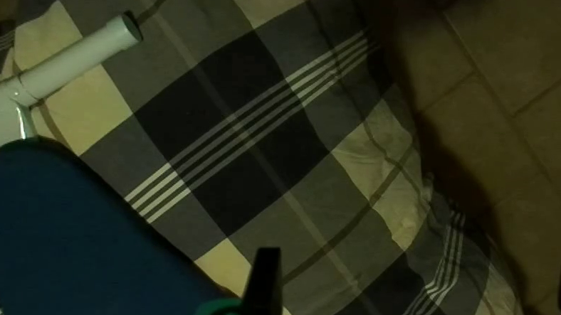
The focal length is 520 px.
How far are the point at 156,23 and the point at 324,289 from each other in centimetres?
32.6

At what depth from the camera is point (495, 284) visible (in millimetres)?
719

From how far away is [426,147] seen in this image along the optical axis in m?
1.255

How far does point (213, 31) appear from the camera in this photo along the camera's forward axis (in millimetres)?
538

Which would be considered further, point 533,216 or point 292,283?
point 533,216

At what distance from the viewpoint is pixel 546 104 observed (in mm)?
1216

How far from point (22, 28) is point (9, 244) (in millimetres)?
215

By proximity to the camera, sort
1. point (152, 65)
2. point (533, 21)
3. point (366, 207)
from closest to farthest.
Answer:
point (152, 65)
point (366, 207)
point (533, 21)

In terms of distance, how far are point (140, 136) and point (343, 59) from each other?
235 millimetres

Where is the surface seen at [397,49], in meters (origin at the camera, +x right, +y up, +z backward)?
(0.272, 0.249, -1.210)

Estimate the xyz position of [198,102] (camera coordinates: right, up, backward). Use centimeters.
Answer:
(-8.0, 5.4, -53.6)

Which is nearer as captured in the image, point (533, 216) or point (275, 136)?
point (275, 136)

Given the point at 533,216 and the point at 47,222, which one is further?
the point at 533,216

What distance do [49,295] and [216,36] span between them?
0.320m

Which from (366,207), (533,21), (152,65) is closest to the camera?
(152,65)

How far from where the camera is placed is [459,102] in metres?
1.227

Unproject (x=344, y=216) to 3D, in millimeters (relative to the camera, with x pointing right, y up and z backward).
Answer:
(73, -67, -580)

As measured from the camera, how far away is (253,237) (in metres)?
0.553

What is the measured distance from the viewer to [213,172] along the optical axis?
1.784ft

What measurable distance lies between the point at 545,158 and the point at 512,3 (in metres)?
0.378

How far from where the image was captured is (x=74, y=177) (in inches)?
21.16

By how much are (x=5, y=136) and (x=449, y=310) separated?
536mm

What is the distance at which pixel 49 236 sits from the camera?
1.801 ft
